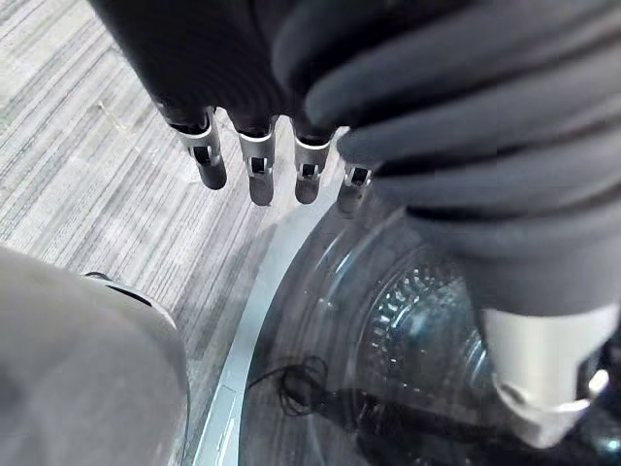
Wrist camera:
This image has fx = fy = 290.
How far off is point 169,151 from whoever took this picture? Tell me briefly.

It's roughly 56.2 cm from the lens.

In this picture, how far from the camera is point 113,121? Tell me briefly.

Roughly 52.8 cm from the viewpoint.

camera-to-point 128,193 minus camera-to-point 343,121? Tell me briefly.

44.8 cm.

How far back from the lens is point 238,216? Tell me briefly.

Looks like 60.5 cm.

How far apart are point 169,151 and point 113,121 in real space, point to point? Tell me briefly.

That's roughly 10.0 cm.

